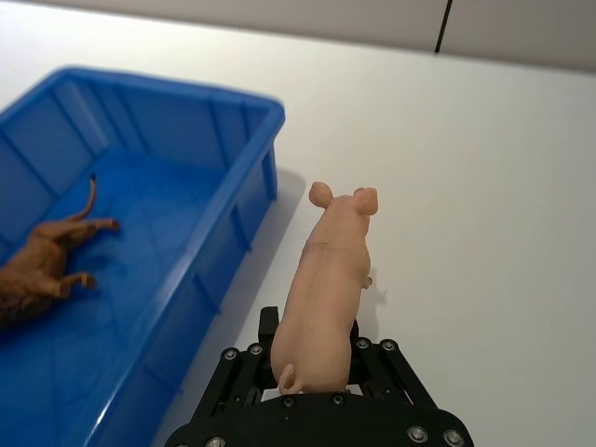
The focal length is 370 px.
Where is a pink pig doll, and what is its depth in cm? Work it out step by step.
Location: (327, 289)
Opposite edges: (292, 282), (359, 298)
Apparent span = √((359 - 292)² + (298 - 282)²) = 69 px
True span ≈ 2.7 cm
Depth = focal length · true span / apparent span = 370 · 2.7 / 69 = 14.5 cm
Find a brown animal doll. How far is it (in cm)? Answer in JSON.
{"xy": [42, 264], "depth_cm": 21.6}
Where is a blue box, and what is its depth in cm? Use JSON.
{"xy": [185, 89], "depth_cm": 24.5}
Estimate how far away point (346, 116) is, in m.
0.33
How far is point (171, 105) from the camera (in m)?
0.25
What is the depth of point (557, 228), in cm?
24.9
